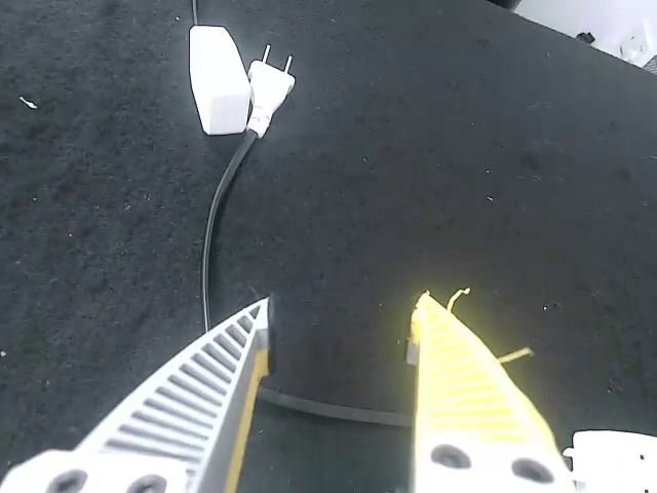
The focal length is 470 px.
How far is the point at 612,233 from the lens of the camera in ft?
0.907

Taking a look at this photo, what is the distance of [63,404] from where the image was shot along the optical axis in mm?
156

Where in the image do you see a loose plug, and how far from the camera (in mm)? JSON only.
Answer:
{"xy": [269, 87], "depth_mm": 244}

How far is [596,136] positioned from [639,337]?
14.6 cm

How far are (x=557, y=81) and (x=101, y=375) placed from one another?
0.346 meters

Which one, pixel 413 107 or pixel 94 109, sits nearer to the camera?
pixel 94 109

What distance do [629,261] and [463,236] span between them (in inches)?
4.25

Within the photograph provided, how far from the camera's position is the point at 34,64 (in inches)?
8.79

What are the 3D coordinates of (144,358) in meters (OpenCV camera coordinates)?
(-0.062, 0.043, 0.170)

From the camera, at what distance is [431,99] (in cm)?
29.0

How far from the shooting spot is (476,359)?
10.0 centimetres

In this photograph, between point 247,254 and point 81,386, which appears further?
point 247,254

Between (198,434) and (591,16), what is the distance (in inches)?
72.46

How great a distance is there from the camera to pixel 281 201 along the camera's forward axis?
0.728 ft

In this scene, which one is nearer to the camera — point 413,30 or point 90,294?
point 90,294

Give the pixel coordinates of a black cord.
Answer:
(208, 247)

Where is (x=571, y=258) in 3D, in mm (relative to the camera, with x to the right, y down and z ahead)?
(139, 10, 256)

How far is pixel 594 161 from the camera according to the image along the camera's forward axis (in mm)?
305

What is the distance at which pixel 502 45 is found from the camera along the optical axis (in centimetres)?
34.2
